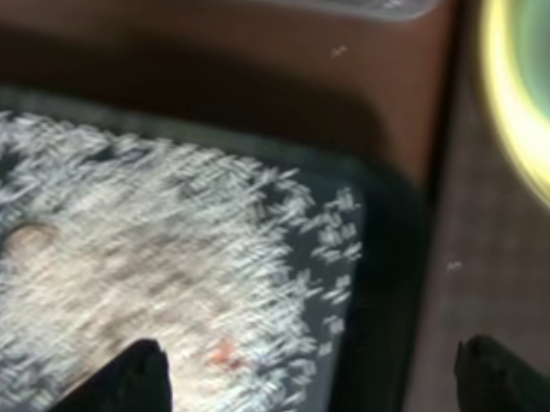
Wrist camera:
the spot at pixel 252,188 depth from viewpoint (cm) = 23.1
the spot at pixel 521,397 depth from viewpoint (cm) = 6.9
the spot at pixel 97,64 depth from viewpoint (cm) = 21.2
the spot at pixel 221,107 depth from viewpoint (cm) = 22.7
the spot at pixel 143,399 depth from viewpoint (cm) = 9.3
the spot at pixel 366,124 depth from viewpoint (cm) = 24.2
